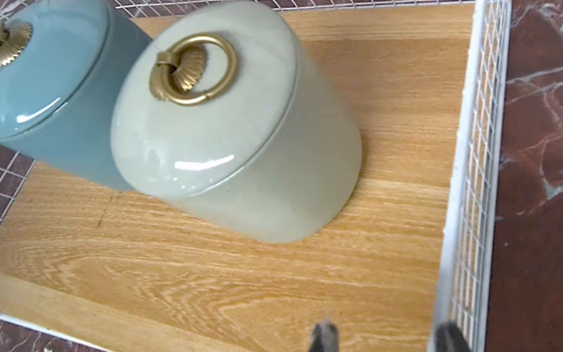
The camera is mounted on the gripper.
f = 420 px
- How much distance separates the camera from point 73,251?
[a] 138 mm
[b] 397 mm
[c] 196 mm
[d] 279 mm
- d
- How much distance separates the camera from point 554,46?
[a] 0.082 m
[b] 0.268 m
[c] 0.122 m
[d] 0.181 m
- d
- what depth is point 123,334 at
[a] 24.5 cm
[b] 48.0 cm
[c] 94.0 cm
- a
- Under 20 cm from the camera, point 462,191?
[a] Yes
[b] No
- a
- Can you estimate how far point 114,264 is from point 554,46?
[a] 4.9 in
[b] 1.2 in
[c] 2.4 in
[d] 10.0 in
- d
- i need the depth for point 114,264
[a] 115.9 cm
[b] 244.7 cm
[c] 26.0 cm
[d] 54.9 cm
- c
